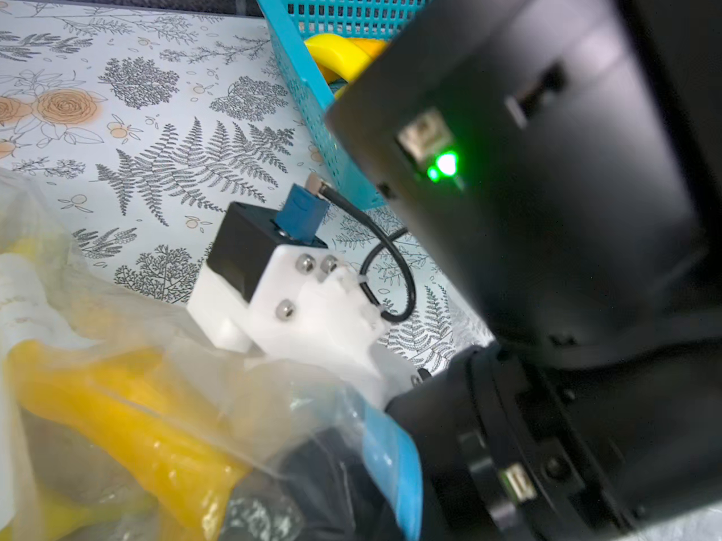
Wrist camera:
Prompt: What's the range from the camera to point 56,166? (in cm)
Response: 30.5 cm.

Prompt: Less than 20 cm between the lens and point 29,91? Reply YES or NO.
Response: NO.

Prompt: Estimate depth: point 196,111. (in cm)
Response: 36.1 cm.

